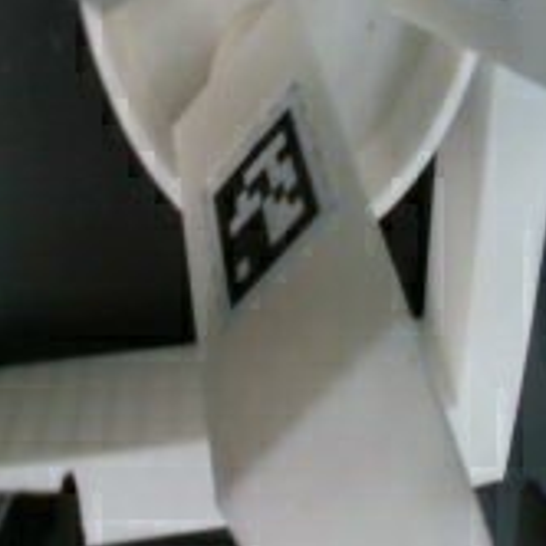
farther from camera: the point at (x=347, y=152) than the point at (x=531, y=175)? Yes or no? No
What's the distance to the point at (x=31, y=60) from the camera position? 15 cm
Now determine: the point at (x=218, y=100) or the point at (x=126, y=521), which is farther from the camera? The point at (x=126, y=521)
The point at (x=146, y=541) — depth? 21 cm
